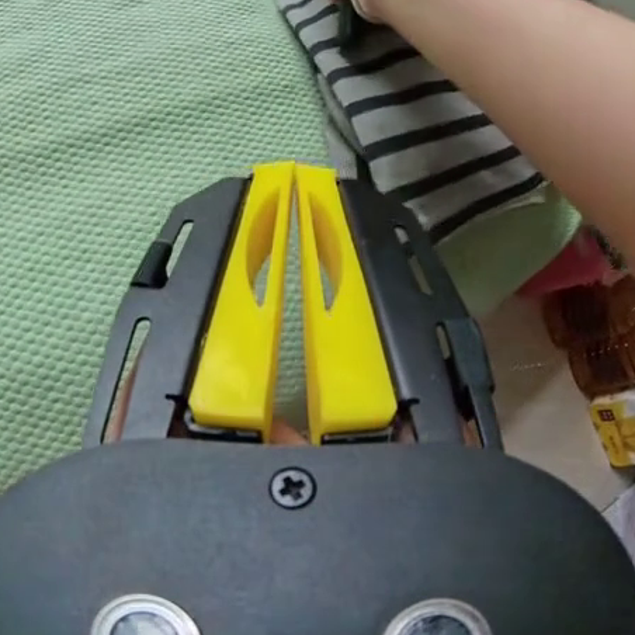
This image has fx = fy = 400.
How far does the shirt near (x=413, y=118) lie from the point of view of this shot?
Options: 0.139 meters | 0.551 meters | 0.277 meters
Answer:
0.277 meters
At what distance from the camera does the spot at (x=212, y=51) appear?
Options: 0.264 meters | 0.520 meters
Answer:
0.264 meters
Distance of the spot at (x=75, y=42) from the lens?
Options: 0.221 meters | 0.442 meters
Answer:
0.221 meters
The spot at (x=371, y=40) is how far from the shirt near (x=413, y=118)?
Options: 0.083 meters | 0.131 meters
Answer:
0.083 meters
Which has more distance from the camera: the spot at (x=530, y=343) or the spot at (x=371, y=40)?
Options: the spot at (x=371, y=40) | the spot at (x=530, y=343)
Answer:
the spot at (x=530, y=343)
Let me know the depth of the spot at (x=159, y=20).
Options: 0.119 meters | 0.251 meters
Answer:
0.251 meters
